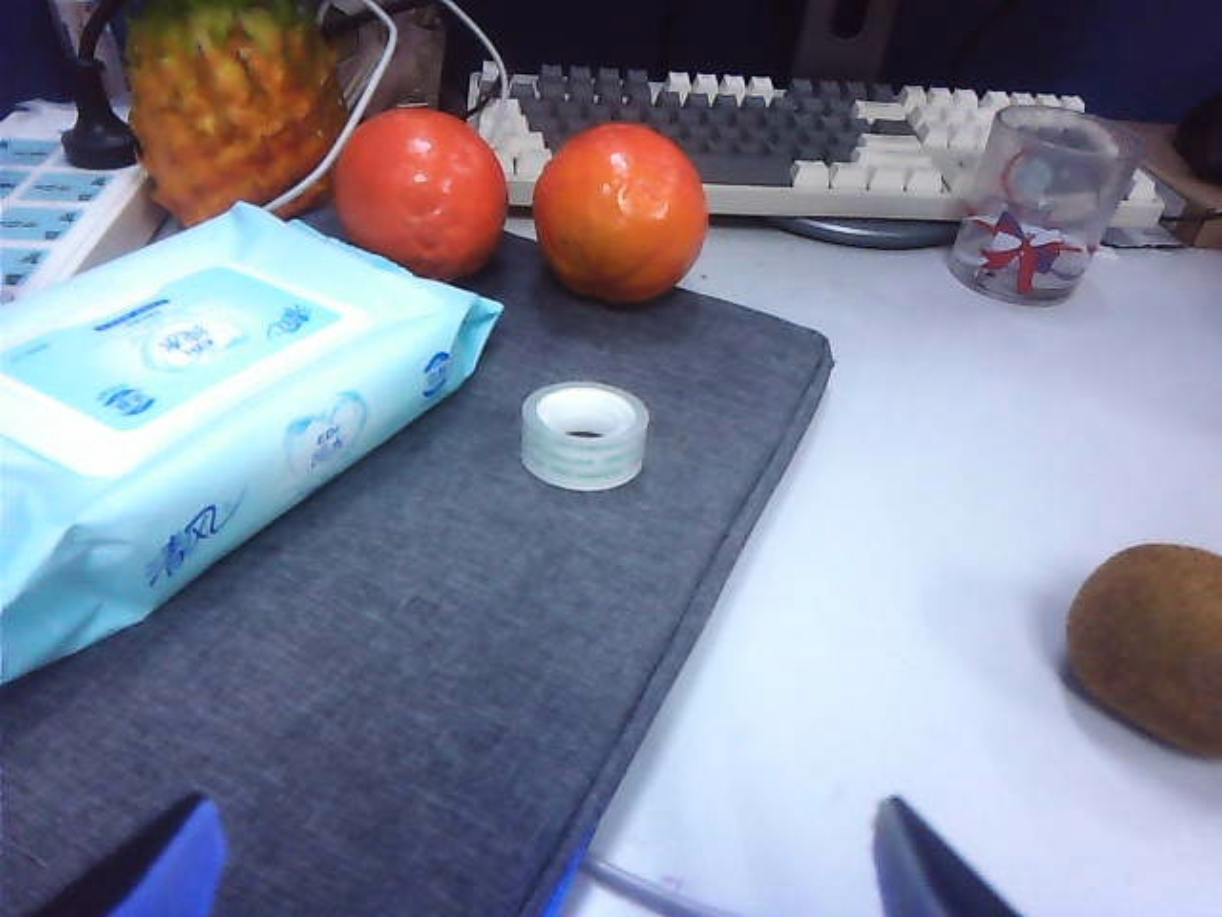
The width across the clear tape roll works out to 0.043 m.
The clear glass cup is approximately 0.074 m in width.
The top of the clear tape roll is 0.043 m above the tabletop.
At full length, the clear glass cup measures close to 0.116 m.
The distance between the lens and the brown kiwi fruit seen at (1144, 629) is 0.259 m.
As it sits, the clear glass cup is 0.086 m tall.
